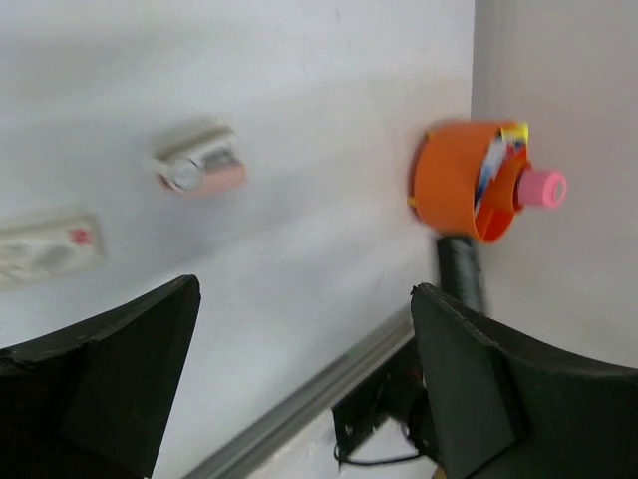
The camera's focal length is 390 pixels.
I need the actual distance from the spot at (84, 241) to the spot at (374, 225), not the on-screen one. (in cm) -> 31.2
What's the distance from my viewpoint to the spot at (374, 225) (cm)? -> 46.9
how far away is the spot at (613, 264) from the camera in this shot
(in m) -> 0.556
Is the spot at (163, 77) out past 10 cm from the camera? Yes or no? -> yes
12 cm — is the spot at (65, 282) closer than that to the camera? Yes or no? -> no
